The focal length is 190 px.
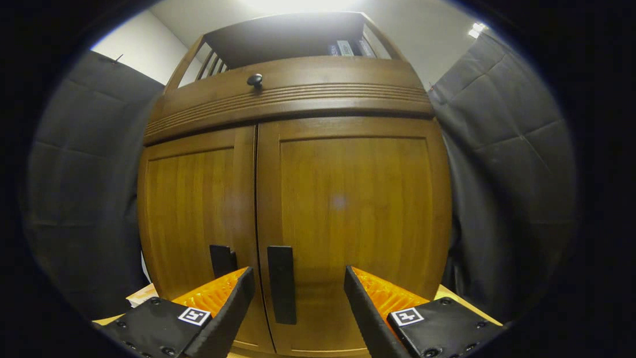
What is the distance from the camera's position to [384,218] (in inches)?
8.63

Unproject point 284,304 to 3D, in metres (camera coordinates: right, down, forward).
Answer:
(-0.040, 0.182, 0.183)

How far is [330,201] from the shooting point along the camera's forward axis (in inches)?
8.90

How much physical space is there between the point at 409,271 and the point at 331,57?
0.42 m

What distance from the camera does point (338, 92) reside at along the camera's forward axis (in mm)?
256

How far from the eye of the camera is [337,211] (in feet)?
0.73

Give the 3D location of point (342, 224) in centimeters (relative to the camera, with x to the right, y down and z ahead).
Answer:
(3.1, 6.4, 22.1)

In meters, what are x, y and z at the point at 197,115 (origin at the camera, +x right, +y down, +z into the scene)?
(-0.208, -0.132, 0.260)

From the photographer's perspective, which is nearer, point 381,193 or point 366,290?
point 366,290

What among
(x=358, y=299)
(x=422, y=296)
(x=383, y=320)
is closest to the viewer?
(x=383, y=320)

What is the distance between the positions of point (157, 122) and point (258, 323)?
1.606ft

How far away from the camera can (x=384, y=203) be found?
222 millimetres

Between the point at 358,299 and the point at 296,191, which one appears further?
the point at 296,191

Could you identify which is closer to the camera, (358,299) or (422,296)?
(358,299)

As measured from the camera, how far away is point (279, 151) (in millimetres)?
240

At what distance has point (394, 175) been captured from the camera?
0.23m

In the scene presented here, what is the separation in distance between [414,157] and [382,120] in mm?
74

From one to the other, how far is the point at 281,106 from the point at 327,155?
0.11 metres

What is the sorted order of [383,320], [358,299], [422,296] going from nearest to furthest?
[383,320], [358,299], [422,296]

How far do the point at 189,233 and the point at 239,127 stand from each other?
0.21 meters

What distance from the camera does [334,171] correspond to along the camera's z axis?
0.760 feet

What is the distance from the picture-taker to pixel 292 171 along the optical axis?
23.5 centimetres
